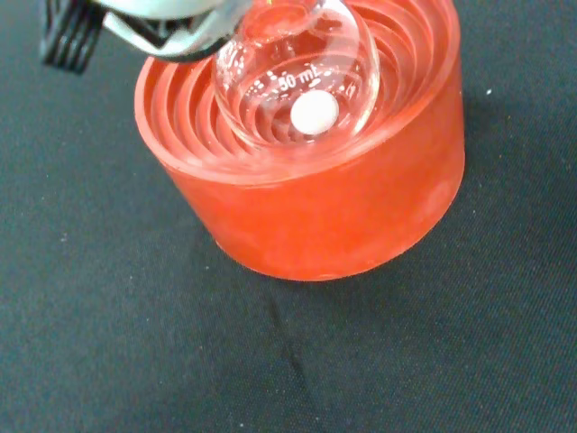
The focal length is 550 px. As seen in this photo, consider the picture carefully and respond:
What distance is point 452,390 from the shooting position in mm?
132

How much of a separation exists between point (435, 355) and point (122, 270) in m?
0.107

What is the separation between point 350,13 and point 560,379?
103 mm

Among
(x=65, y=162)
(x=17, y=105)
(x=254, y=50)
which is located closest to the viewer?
(x=254, y=50)

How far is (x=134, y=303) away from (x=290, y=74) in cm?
8.8

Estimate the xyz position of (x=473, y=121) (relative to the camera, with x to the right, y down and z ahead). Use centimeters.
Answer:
(5.9, -3.1, 17.9)

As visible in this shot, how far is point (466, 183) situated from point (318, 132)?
0.170 feet

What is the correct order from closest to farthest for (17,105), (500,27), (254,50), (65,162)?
(254,50) < (500,27) < (65,162) < (17,105)

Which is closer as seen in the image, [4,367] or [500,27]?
[4,367]

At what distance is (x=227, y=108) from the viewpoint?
151 millimetres

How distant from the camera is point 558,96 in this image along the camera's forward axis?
0.574ft

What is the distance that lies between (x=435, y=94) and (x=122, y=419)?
0.120 m

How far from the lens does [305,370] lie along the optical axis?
0.146 meters

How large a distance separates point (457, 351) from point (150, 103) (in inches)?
4.22

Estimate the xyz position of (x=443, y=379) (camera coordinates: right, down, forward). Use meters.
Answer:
(0.037, 0.039, 0.134)

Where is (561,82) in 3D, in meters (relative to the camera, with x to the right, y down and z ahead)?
(0.087, -0.043, 0.178)

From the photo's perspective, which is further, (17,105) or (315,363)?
(17,105)

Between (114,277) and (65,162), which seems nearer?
(114,277)

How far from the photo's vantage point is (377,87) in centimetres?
14.9

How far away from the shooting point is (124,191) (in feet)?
0.691

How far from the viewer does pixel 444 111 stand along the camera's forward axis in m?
0.134

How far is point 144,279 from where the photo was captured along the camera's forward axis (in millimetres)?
182

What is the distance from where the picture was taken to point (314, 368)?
5.74 inches
